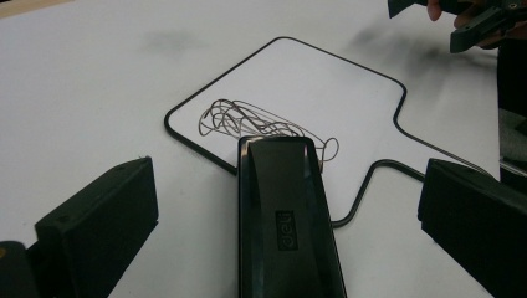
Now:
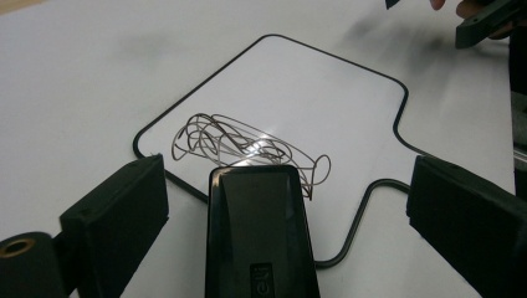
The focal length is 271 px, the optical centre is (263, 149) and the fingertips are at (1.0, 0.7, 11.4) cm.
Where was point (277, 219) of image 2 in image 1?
[297, 177]
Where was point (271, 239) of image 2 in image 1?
[292, 192]
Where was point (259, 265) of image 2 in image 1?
[283, 211]
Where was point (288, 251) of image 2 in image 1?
[307, 202]
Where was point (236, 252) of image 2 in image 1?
[263, 201]
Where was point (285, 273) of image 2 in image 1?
[305, 218]
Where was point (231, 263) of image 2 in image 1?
[259, 209]
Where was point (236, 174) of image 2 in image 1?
[262, 141]
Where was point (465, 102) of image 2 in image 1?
[458, 103]
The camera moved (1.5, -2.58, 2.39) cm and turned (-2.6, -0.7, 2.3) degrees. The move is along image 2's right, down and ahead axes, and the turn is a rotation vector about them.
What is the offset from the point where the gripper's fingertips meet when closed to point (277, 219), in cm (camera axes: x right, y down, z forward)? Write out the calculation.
Match in image 1: (297, 177)
Lens distortion: small
With the camera's turn undone = (297, 177) rotated by (2.6, 0.7, -2.3) degrees = (301, 163)
Parallax in y = 163 - 219 = -56 px
Pixels from centre = 163 - 149 = 14 px
Depth = (focal length * move down - pixels from centre * move ahead) / parallax = (271 * (-2.58) - 14 * 2.39) / (-56) = (-699.18 - 33.46) / (-56) = -732.64 / (-56) = 13.1 cm
Right of the camera = (x - centre x) * depth / focal length = (277 - 263) * 13.1 / 271 = 0.7 cm
Down from the camera = (y - centre y) * depth / focal length = (219 - 149) * 13.1 / 271 = 3.4 cm
From the fingertips = (right, down, depth) - fingertips = (0.7, 3.4, 13.1) - (1.0, 0.7, 11.4) = (-0.3, 2.7, 1.7) cm
Would closing now pinch that exact spot? no
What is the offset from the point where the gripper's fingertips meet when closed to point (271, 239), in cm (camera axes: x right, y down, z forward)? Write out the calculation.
Match in image 1: (292, 192)
Lens distortion: small
With the camera's turn undone = (292, 192) rotated by (2.6, 0.7, -2.3) degrees = (297, 178)
Parallax in y = 178 - 239 = -61 px
Pixels from centre = 178 - 149 = 29 px
Depth = (focal length * move down - pixels from centre * move ahead) / parallax = (271 * (-2.58) - 29 * 2.39) / (-61) = (-699.18 - 69.31) / (-61) = -768.49 / (-61) = 12.6 cm
Right of the camera = (x - centre x) * depth / focal length = (271 - 263) * 12.6 / 271 = 0.4 cm
Down from the camera = (y - centre y) * depth / focal length = (239 - 149) * 12.6 / 271 = 4.2 cm
From the fingertips = (right, down, depth) - fingertips = (0.4, 4.2, 12.6) - (1.0, 0.7, 11.4) = (-0.6, 3.5, 1.2) cm
Would closing now pinch that exact spot? no
